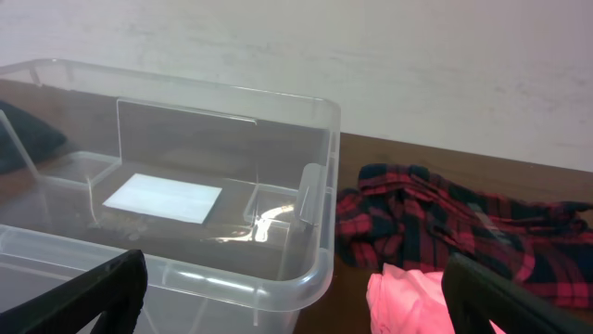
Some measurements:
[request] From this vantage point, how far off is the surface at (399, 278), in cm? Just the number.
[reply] 26.6
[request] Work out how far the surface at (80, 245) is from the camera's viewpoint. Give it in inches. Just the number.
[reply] 5.8
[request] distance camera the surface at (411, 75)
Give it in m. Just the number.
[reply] 0.557
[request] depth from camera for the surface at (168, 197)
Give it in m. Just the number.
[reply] 0.364
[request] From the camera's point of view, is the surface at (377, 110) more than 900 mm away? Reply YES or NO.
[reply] NO
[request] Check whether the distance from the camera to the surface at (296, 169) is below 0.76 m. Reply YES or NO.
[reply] YES
